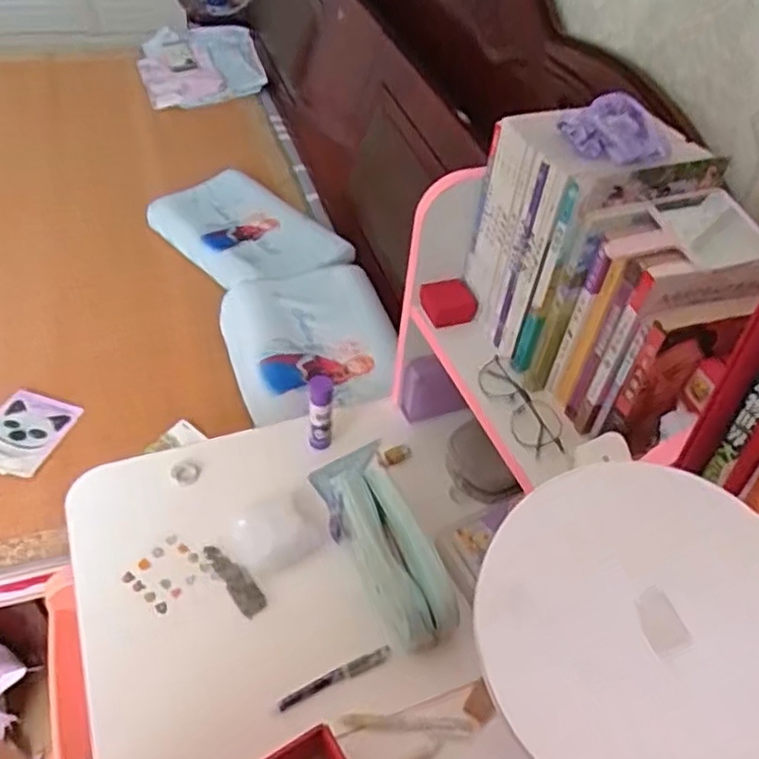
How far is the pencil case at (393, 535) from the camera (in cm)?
81.3
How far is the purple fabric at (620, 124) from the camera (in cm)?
64.8
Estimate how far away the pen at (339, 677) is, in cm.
71.3
